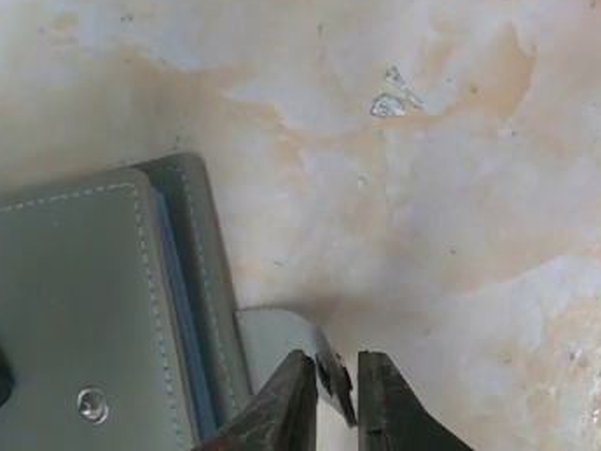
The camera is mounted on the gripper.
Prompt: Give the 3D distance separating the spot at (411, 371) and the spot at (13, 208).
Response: ~4.0 inches.

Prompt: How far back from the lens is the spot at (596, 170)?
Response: ~6.7 inches.

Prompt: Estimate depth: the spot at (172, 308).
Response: ~6.8 inches.

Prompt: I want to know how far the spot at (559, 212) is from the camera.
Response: ~6.8 inches.

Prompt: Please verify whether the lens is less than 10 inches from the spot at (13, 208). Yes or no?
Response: Yes.

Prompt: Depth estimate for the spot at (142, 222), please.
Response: ~6.8 inches.

